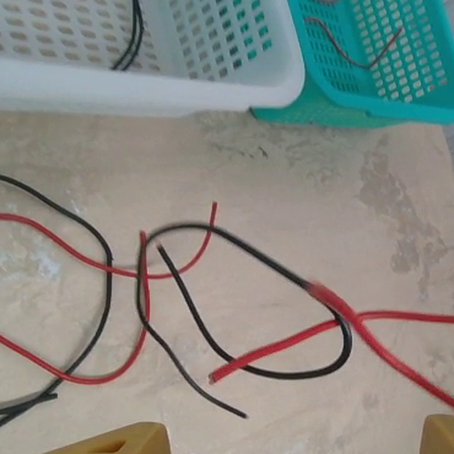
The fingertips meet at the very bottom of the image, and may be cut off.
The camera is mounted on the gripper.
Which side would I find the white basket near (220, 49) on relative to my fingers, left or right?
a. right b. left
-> b
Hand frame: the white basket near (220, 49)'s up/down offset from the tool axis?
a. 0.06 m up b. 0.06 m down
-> a
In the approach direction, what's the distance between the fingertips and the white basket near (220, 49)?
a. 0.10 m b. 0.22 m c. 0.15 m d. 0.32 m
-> d
